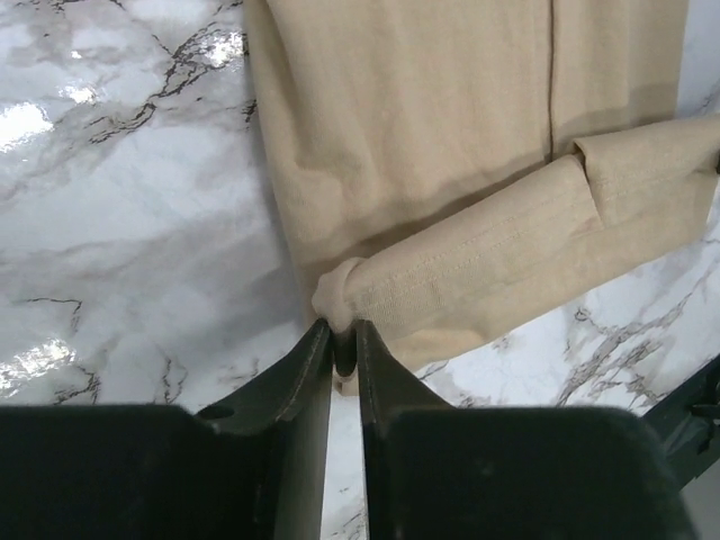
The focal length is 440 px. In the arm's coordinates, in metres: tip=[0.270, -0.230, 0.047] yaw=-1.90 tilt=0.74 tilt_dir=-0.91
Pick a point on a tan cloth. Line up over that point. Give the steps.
Tan cloth: at (419, 120)
Where the gripper would land: (342, 329)
Gap right in the picture: about 0.043 m
Gap up in the picture: about 0.070 m
Picture right, in the arm's axes = (cos(yaw), sin(yaw)) = (cos(-1.90), sin(-1.90)) = (-0.323, -0.946)
Picture up, in the arm's axes = (-sin(yaw), cos(yaw)) = (0.946, -0.323)
Move = gap right * picture right + gap up * picture up = 0.043 * (-0.323, -0.946) + 0.070 * (0.946, -0.323) = (0.052, -0.063) m
Target = tip + move = (0.270, -0.230) + (0.052, -0.063) = (0.322, -0.293) m
Length of the move = sqrt(0.052^2 + (-0.063)^2) = 0.082 m
Lined up before the move (within 0.02 m)? 0.082 >= 0.02, so no
